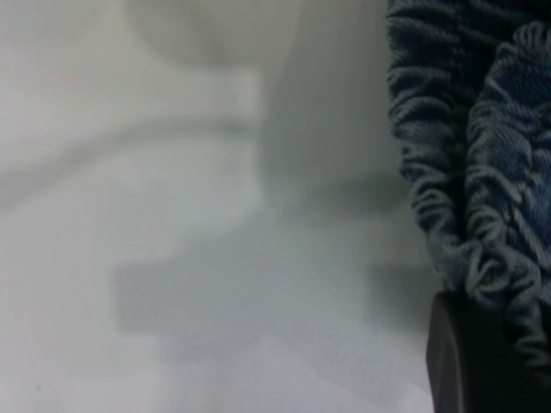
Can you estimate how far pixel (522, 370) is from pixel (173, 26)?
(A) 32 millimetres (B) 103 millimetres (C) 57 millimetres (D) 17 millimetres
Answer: B
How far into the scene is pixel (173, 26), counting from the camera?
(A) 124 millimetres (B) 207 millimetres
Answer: A
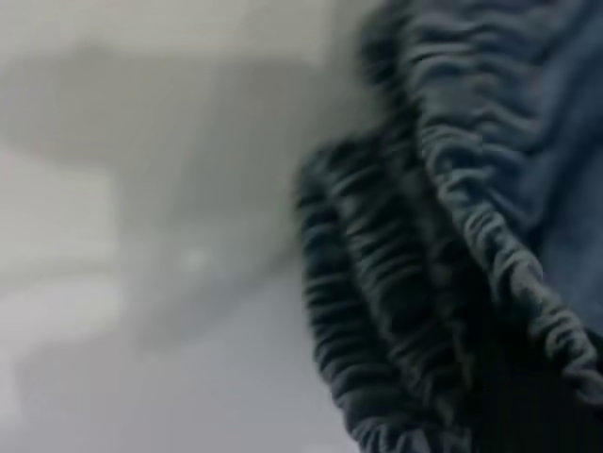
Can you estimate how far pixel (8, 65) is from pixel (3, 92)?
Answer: 7 millimetres
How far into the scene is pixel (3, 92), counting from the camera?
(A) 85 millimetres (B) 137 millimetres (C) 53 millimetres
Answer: B
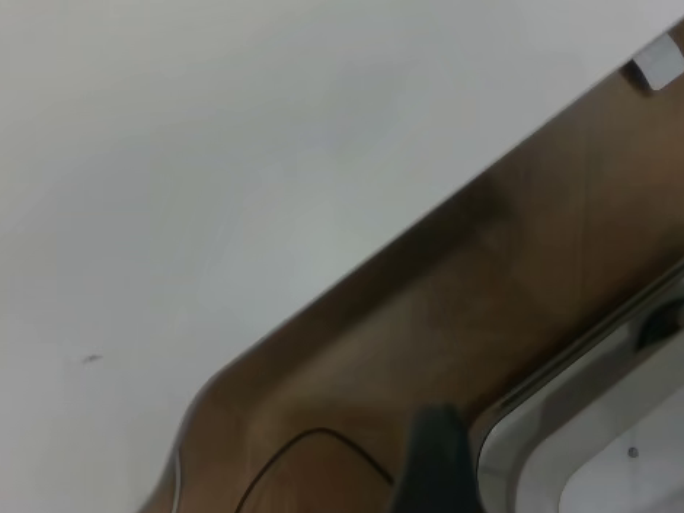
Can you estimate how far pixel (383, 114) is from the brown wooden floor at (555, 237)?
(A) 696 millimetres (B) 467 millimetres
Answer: A
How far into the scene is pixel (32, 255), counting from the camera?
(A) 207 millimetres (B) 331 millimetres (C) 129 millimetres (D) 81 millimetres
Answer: B
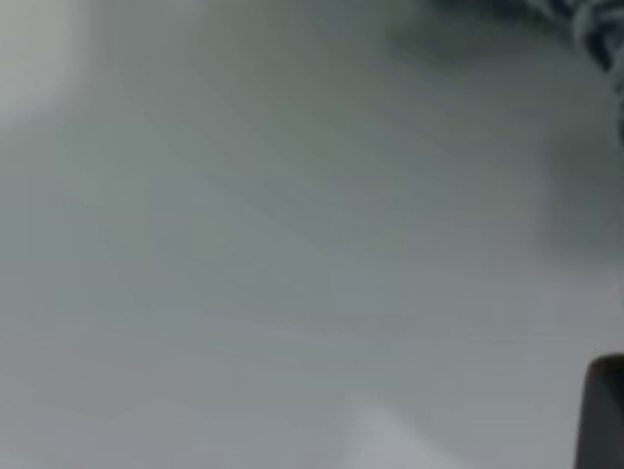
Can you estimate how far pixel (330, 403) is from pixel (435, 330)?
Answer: 20 millimetres
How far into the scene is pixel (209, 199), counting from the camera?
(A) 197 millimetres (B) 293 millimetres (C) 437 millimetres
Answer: A
